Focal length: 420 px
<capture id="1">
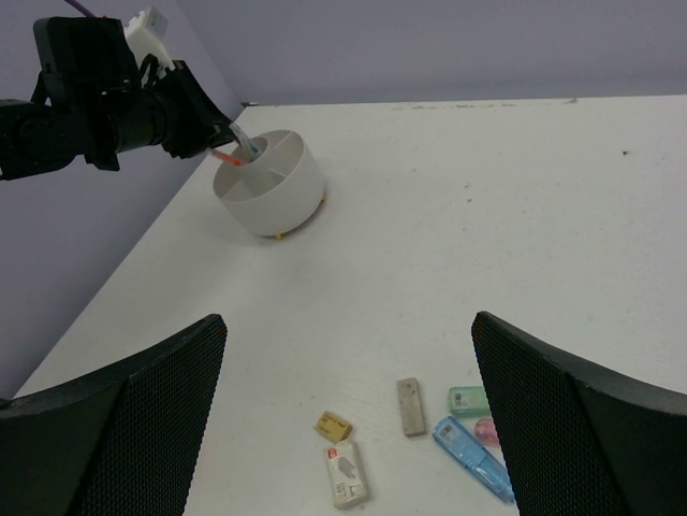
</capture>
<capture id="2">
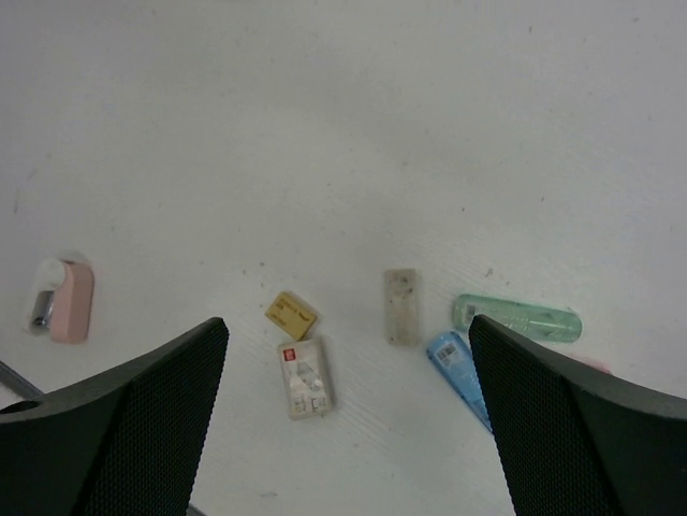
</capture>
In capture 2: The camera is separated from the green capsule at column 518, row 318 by 28.8 centimeters.
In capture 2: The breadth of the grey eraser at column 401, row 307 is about 2.4 centimeters.
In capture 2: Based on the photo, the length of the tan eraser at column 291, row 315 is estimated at 3.6 centimeters.
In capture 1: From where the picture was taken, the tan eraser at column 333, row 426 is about 42.3 centimeters away.
